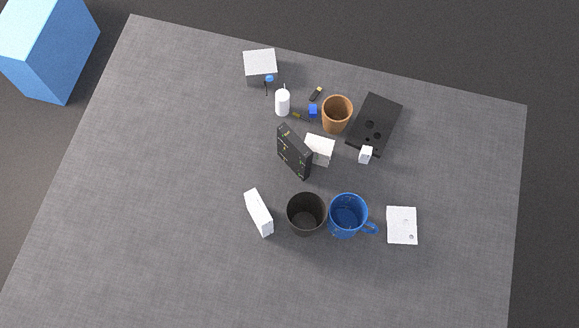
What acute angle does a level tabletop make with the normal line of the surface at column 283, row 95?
90°
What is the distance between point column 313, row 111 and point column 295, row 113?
5.2 centimeters
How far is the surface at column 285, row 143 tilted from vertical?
0°
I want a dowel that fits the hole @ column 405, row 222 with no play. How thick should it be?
1.8 centimeters
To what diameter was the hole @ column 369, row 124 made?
2.6 centimeters
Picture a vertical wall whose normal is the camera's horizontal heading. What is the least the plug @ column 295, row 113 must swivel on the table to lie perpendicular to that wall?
63°
